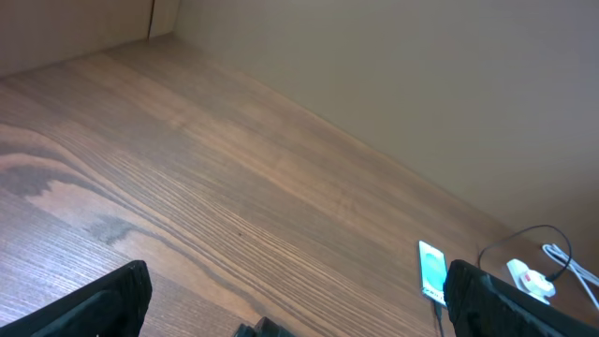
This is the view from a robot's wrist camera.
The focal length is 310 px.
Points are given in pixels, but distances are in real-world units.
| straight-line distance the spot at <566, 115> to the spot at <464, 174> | 27.8 cm |
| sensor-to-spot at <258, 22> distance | 82.9 cm |
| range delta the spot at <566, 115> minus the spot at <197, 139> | 14.7 cm |
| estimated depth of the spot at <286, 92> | 91.5 cm |
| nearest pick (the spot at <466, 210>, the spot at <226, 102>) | the spot at <226, 102> |
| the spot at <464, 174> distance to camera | 90.8 cm |
